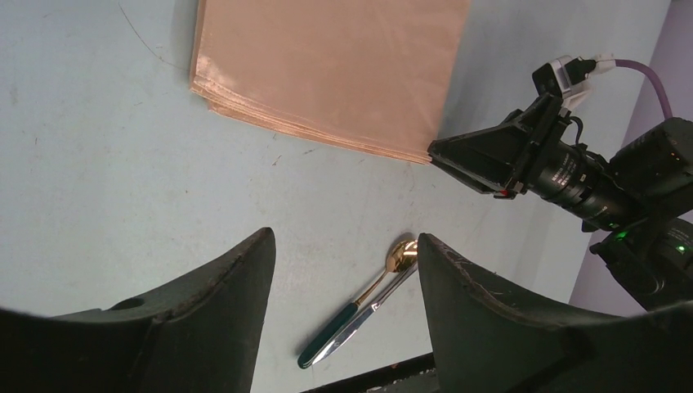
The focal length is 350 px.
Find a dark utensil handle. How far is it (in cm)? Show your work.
Pixel: (340, 319)
Endpoints: (299, 366), (354, 303)
Size in the image = sqrt((354 - 299)^2 + (366 - 303)^2) = 84 px
True size: about 8.5 cm
Depth = focal length * true size / size in the image = 350 * 8.5 / 84 = 35.4 cm
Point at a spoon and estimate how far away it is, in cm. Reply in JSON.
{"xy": [400, 261], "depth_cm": 40.9}
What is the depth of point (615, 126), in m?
0.685
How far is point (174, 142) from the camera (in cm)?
24.7
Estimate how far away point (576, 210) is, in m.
0.343
